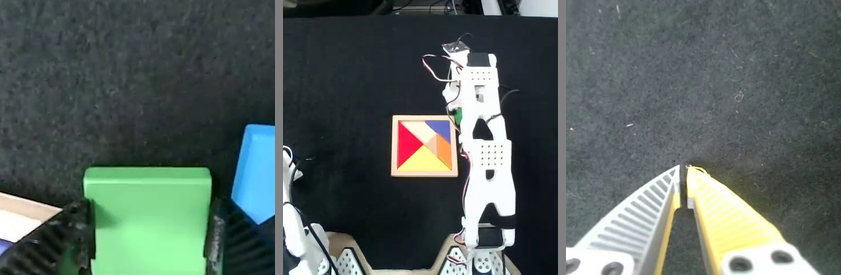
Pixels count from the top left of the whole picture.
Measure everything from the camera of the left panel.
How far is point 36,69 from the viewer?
110mm

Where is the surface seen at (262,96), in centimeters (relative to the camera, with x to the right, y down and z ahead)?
(3.3, -1.1, 11.3)

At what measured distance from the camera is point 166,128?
11.6 centimetres

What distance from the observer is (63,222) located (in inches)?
4.37

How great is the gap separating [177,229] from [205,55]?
4.9cm

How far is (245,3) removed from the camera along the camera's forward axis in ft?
0.339

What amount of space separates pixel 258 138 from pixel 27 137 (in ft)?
0.206

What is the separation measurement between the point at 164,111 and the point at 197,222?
0.033 meters

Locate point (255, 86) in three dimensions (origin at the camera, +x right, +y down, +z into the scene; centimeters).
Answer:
(3.1, -1.3, 11.2)

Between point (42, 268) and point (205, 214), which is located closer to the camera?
point (42, 268)

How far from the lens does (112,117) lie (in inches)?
4.53

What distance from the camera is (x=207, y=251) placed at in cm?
11.9

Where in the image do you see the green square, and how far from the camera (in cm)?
(149, 210), 11.7 cm

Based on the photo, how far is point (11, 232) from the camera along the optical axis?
121 mm

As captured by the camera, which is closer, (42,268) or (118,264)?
(42,268)

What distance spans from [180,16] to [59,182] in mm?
58

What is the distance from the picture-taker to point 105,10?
0.104 meters
